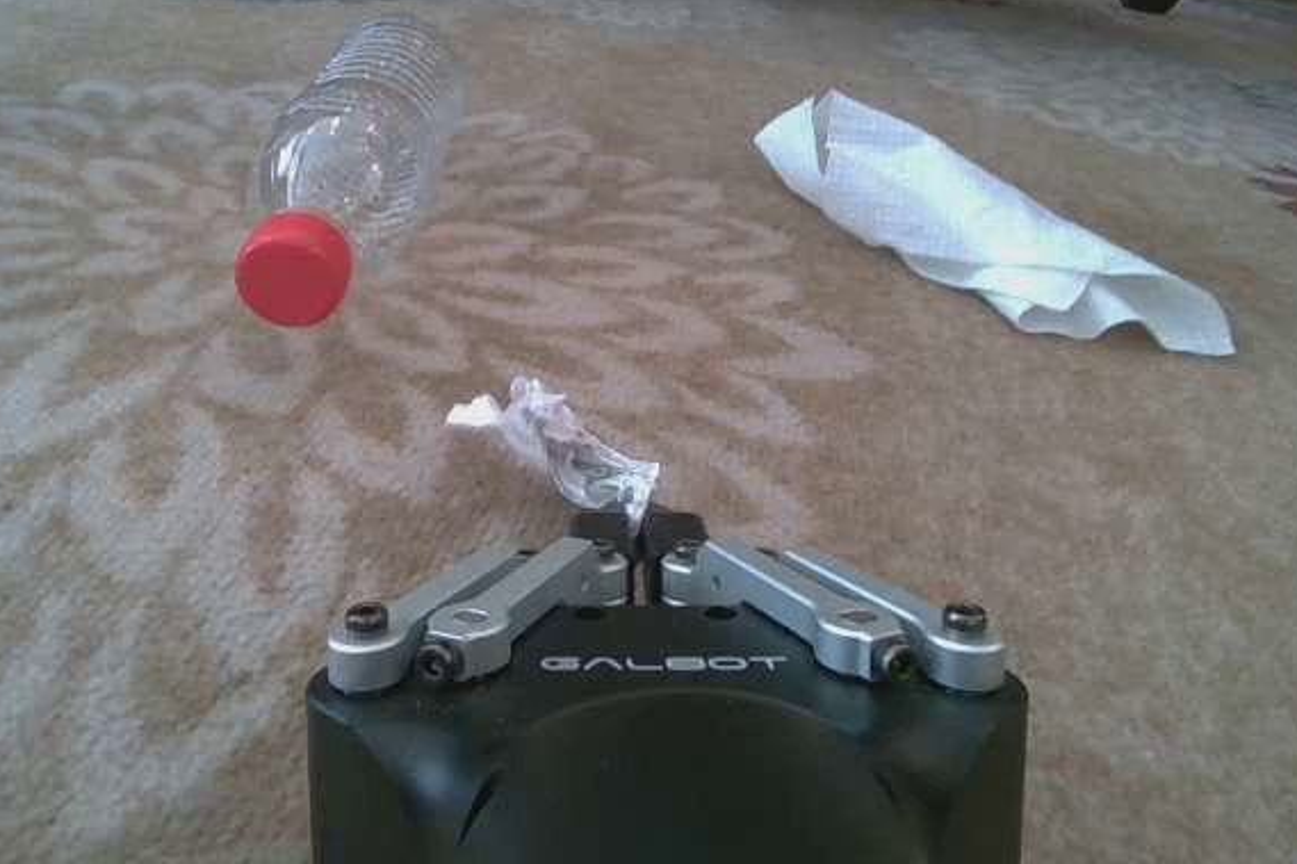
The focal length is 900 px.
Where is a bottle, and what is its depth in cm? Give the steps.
Location: (343, 181)
Edge pixels: (281, 113), (410, 228)
Apparent size = √((410 − 281)² + (228 − 113)²) = 173 px
Real size ≈ 6.2 cm
Distance = focal length × real size ÷ apparent size = 900 × 6.2 ÷ 173 = 32.3 cm
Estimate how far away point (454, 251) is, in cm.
35.6
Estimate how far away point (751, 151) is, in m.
0.508
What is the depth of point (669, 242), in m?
0.387
